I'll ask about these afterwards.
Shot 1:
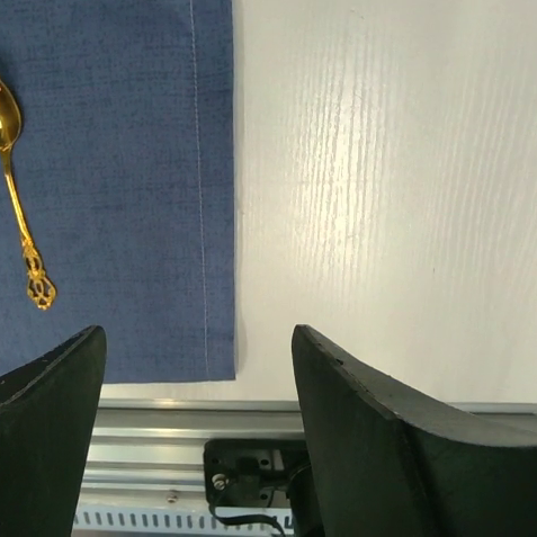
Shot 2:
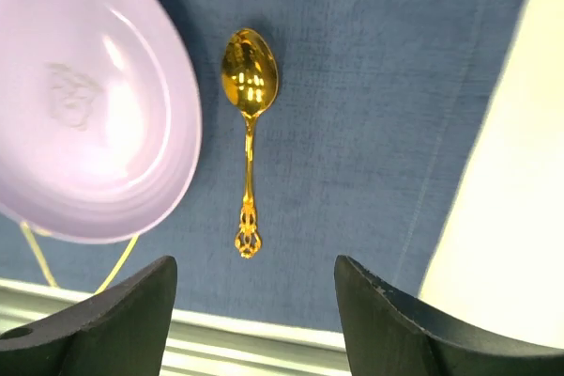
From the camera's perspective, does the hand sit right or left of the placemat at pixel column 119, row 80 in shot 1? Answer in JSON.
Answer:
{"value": "right"}
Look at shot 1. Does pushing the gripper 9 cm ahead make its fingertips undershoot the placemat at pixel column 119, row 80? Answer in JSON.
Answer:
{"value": true}
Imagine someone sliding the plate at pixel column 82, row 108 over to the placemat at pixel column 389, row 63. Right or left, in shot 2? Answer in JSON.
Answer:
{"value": "right"}
